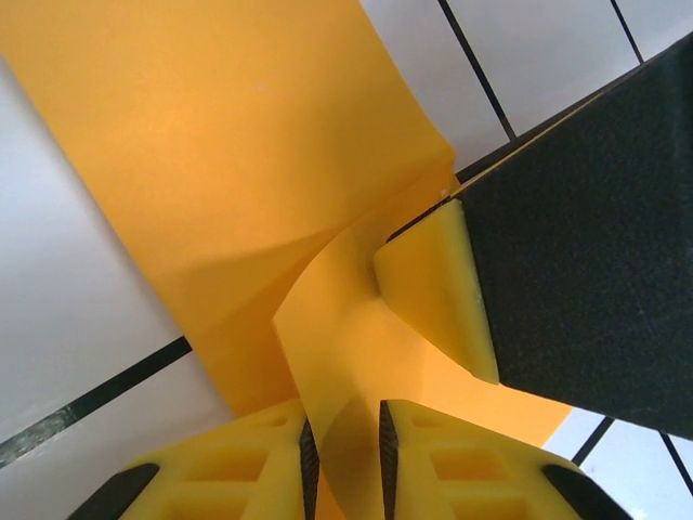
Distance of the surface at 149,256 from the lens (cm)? 9.6
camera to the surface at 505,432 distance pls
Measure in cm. 12.8
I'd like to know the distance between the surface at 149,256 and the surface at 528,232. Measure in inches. 3.1
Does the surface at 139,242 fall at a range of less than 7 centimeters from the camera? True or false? False
